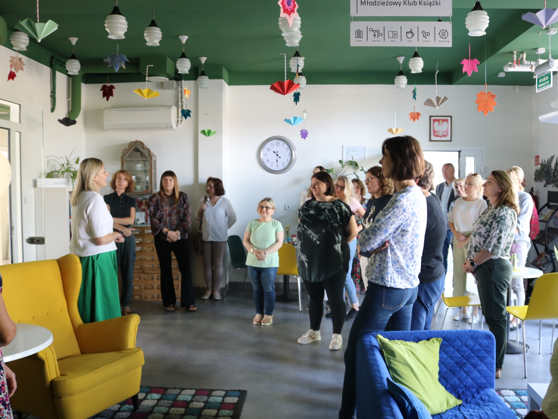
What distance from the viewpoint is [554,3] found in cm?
380

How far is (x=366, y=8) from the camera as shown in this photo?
2.73m

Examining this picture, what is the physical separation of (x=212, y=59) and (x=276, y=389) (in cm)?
465

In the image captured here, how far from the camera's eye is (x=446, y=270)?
542 cm

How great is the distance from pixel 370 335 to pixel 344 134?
500cm

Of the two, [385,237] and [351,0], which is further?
[351,0]

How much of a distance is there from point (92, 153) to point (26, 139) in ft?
4.88

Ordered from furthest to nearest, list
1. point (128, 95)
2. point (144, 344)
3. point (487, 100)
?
point (128, 95), point (487, 100), point (144, 344)

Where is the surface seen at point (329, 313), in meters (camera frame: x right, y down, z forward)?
(0.58, 1.20, 4.99)

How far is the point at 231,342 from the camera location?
416cm

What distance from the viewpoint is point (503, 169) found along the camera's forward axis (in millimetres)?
6746

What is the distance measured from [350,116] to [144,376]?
4.86 metres

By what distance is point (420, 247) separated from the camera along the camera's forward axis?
2339mm

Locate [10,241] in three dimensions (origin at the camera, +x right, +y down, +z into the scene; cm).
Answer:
(-303, 36, 499)

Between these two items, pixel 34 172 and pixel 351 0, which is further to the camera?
pixel 34 172

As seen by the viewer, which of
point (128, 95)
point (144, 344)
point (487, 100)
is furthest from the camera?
point (128, 95)

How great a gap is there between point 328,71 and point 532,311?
4.59 metres

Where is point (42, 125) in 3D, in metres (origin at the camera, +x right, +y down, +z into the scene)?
(-2.88, -1.02, 5.36)

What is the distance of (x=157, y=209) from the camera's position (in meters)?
5.45

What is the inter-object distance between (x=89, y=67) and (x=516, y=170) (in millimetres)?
5589

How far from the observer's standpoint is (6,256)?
196 inches

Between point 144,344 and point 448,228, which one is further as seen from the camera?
point 448,228

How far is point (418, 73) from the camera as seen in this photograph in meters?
6.74
